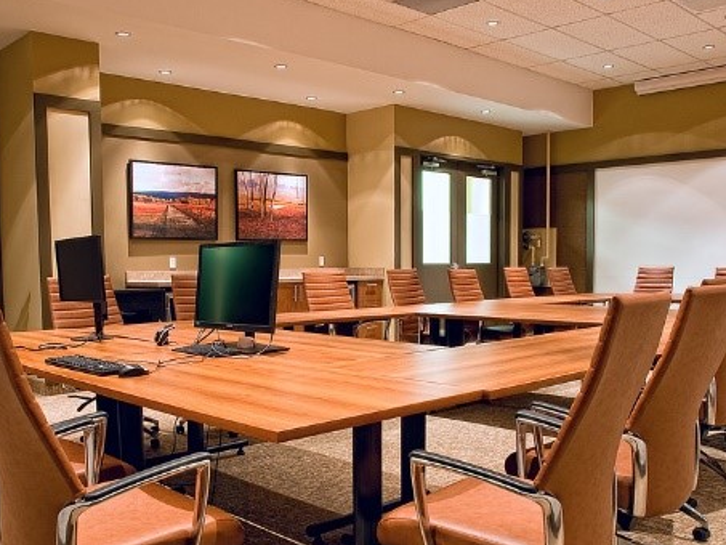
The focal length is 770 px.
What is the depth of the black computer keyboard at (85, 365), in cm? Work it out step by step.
Edge pixels: (47, 358), (121, 371)
Real span: about 28.1 cm
Span in the image = sqrt((121 - 47)^2 + (371 - 358)^2) = 75 px
Depth = focal length * real span / span in the image = 770 * 28.1 / 75 = 288.5 cm
